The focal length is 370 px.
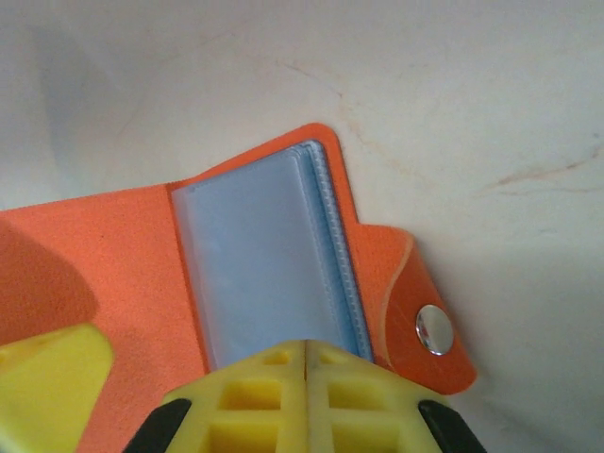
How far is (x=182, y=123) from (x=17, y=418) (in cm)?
10.5

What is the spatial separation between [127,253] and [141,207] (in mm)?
16

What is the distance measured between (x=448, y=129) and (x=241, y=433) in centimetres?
7.2

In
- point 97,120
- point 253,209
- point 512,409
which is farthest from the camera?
point 97,120

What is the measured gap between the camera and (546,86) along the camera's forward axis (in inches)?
2.69

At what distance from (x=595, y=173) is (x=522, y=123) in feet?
0.051

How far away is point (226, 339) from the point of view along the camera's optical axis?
0.119 metres

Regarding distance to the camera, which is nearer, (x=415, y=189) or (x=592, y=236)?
(x=592, y=236)

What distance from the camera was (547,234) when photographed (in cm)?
7.2

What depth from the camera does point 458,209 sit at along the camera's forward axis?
0.270ft

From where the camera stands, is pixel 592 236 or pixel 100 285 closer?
pixel 592 236

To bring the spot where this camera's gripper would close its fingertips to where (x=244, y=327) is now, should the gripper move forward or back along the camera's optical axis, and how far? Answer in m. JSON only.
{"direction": "forward", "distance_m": 0.018}

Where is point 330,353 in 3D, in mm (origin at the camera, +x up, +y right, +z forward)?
(-28, 7, 83)

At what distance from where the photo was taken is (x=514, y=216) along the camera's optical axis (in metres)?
0.075

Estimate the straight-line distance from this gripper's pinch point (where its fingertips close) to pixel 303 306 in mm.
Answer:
13

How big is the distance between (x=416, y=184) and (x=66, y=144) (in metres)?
0.221

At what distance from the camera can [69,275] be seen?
0.392 ft

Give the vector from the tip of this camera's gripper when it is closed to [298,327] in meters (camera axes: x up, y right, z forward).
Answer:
(0.007, -0.002, 0.006)

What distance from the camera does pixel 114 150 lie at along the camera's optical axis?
0.603 feet

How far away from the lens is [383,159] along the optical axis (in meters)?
0.092

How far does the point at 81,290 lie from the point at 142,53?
0.324 feet

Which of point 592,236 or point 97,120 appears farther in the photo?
point 97,120

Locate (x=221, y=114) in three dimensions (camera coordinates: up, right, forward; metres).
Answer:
(0.039, -0.027, 0.128)

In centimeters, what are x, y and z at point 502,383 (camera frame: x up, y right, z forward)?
(-3.5, 4.5, 8.2)

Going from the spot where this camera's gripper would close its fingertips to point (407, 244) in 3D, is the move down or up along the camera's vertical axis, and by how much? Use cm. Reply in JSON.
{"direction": "up", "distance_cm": 2.9}

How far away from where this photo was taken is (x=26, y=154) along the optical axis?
0.279 meters

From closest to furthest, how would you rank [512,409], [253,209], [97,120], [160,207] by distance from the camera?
1. [512,409]
2. [253,209]
3. [160,207]
4. [97,120]
